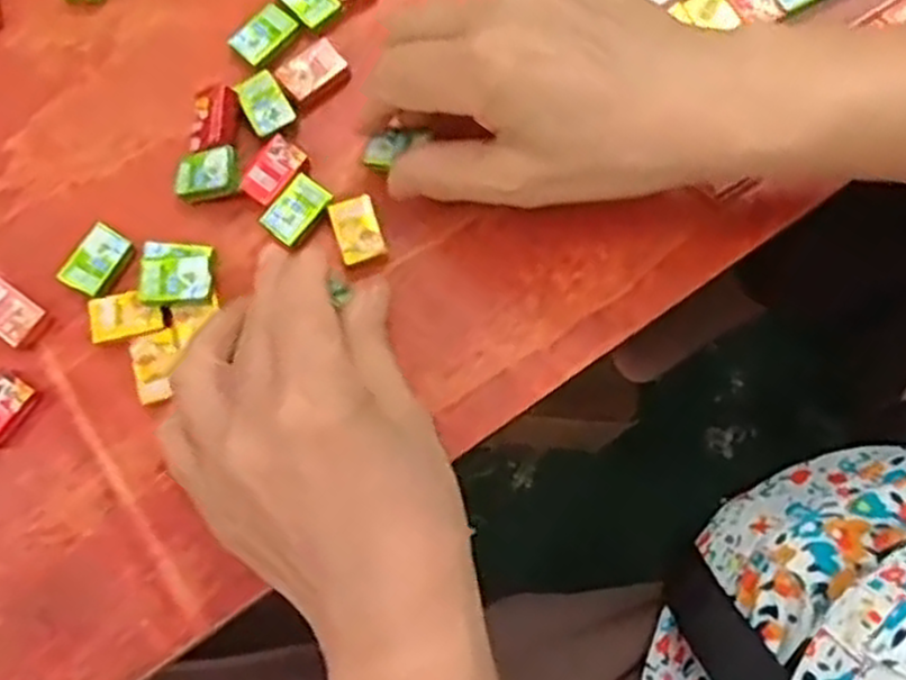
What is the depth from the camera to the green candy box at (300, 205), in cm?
33.2
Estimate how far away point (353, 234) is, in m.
0.33
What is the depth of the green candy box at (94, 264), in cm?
32.5
